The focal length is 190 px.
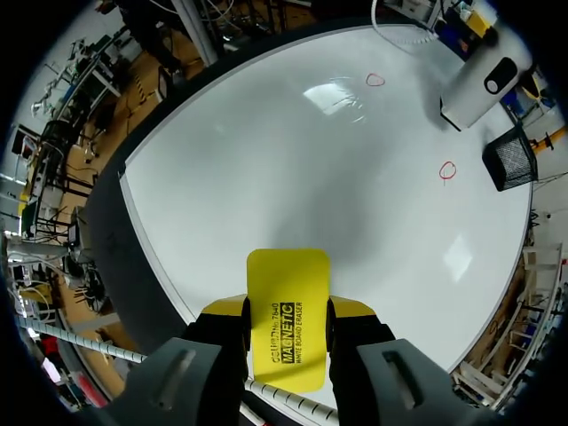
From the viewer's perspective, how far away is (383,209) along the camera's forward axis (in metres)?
0.171

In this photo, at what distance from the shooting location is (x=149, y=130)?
20.9 cm

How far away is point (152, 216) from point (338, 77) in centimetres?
30.3

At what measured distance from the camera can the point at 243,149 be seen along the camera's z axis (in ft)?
0.619

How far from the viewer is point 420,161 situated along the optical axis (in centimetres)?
17.5

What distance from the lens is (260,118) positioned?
7.60 inches

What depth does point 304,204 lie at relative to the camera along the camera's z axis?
0.176m

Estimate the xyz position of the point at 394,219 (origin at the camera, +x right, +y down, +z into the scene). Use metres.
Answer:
(0.108, 0.003, 0.169)

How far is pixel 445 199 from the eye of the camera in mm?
167

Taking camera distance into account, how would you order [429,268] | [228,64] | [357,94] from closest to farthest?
[429,268] → [357,94] → [228,64]

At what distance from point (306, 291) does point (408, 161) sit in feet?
0.600

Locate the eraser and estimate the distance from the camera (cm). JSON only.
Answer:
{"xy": [286, 324], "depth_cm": 9.1}

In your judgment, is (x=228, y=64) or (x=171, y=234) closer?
(x=171, y=234)

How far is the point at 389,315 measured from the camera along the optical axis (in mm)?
156

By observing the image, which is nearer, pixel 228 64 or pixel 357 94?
pixel 357 94

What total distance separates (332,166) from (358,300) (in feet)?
0.447

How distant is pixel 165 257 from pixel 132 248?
0.225 ft

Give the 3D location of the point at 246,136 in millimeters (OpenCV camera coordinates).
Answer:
(-47, -90, 191)
